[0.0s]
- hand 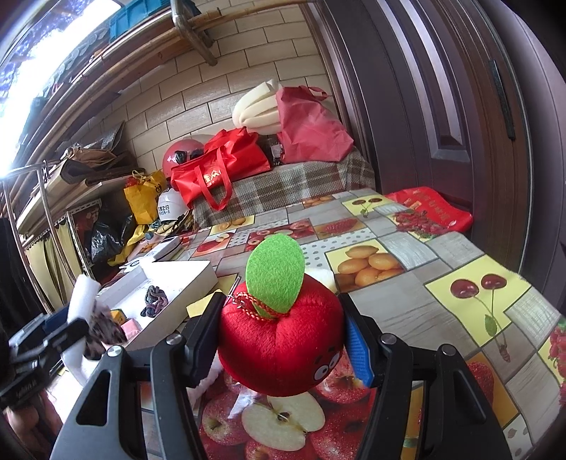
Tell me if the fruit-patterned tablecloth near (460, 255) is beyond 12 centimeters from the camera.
Yes.
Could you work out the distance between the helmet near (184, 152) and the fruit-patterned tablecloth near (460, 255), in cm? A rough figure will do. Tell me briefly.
Roughly 102 centimeters.
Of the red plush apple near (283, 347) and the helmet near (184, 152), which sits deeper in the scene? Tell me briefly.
Probably the helmet.
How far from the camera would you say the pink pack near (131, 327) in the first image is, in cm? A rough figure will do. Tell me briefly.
It's about 24 centimeters away.
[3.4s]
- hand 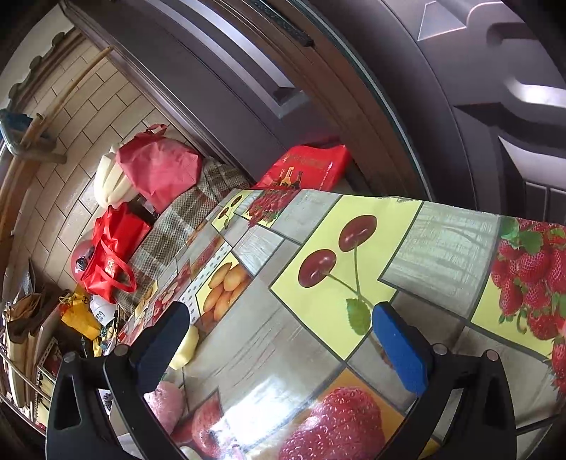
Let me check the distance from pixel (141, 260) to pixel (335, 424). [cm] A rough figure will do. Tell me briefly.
I'd say 83 centimeters.
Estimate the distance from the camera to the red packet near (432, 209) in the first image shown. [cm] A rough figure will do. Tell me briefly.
It's about 58 centimeters away.
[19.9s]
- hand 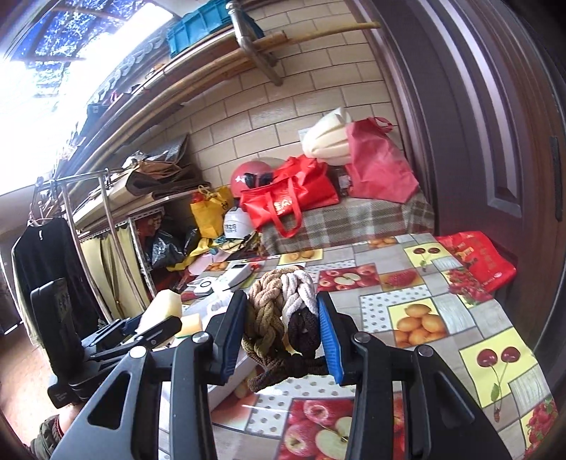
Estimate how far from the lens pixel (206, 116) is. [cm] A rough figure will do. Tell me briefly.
116 centimeters or so.
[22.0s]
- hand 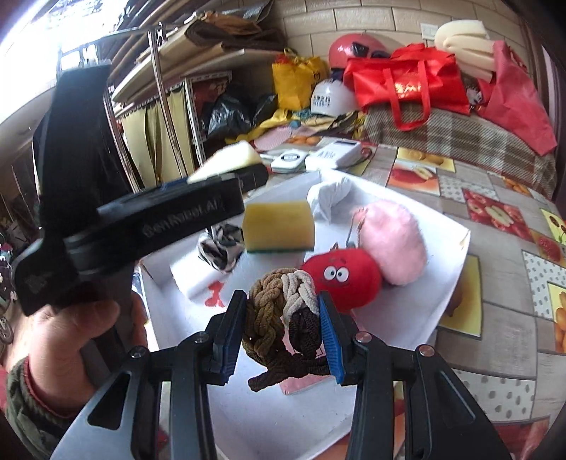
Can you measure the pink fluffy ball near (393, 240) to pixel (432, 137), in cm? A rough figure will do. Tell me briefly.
Just about 60 centimeters.
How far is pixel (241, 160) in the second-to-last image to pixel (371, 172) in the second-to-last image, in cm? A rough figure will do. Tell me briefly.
Looks like 77 centimeters.
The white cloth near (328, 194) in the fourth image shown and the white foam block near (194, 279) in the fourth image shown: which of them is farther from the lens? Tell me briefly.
The white cloth.
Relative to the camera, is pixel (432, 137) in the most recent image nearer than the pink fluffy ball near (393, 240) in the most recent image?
No.
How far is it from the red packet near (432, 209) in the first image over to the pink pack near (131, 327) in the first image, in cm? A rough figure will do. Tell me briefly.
I get 81 centimeters.
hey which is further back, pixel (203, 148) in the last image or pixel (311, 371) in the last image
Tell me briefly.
Probably pixel (203, 148) in the last image.
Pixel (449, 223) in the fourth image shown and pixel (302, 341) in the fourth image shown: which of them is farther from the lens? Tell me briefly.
I'd go with pixel (449, 223) in the fourth image shown.
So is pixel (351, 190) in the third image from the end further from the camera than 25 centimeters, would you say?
Yes.
